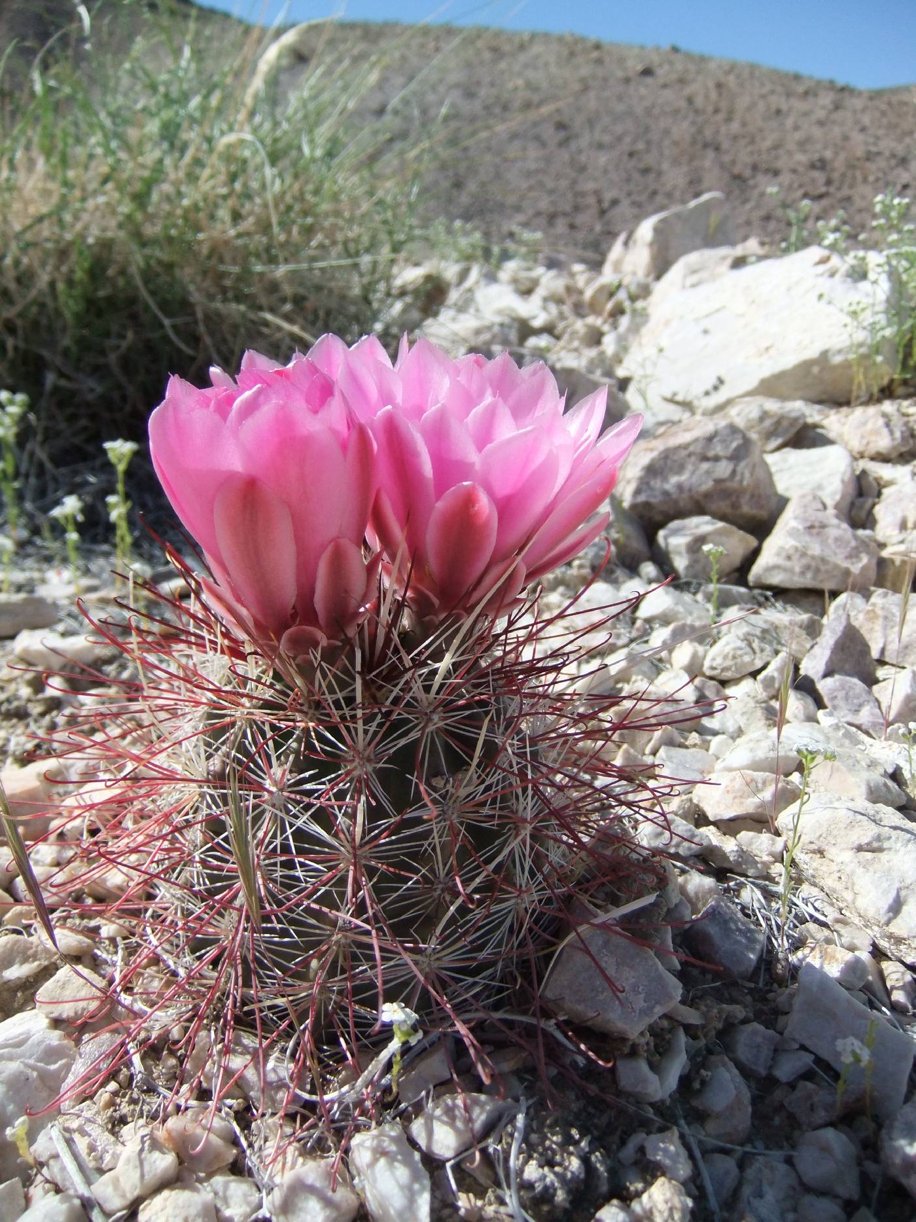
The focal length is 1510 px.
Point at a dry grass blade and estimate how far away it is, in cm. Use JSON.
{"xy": [243, 849], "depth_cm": 35.0}
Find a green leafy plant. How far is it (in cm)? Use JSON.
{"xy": [794, 836], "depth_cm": 43.1}
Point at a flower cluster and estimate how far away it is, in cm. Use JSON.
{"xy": [380, 482], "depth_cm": 35.7}
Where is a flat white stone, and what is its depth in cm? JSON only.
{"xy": [455, 1123], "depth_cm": 36.8}
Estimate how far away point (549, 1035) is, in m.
0.391
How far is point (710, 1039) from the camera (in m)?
0.401
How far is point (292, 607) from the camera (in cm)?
36.1
